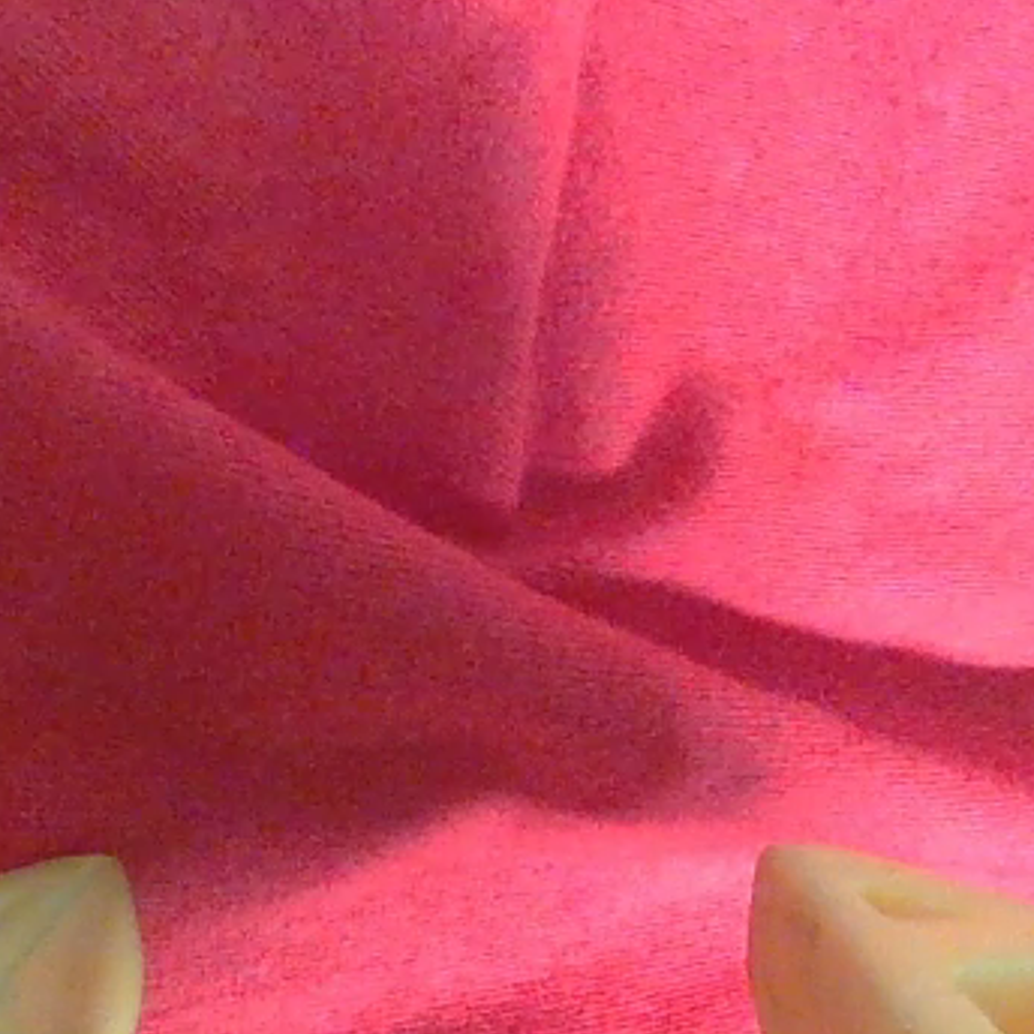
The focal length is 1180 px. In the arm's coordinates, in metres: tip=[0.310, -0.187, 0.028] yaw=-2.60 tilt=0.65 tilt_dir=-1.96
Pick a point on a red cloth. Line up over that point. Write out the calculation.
Red cloth: pixel (410, 350)
Spot straight below the gripper: (384, 864)
Gap right in the image: about 0.004 m
Gap up in the image: about 0.044 m
Image right, in the arm's axes = (cos(yaw), sin(yaw)) = (cos(-2.60), sin(-2.60)) = (-0.857, -0.516)
Image up, in the arm's axes = (-sin(yaw), cos(yaw)) = (0.516, -0.857)
Move = gap right * image right + gap up * image up = 0.004 * (-0.857, -0.516) + 0.044 * (0.516, -0.857) = (0.019, -0.040) m
Target = tip + move = (0.310, -0.187) + (0.019, -0.040) = (0.329, -0.227) m
Length of the move = sqrt(0.019^2 + (-0.040)^2) = 0.044 m
Already lined up (within 0.02 m)? 0.044 >= 0.02, so no
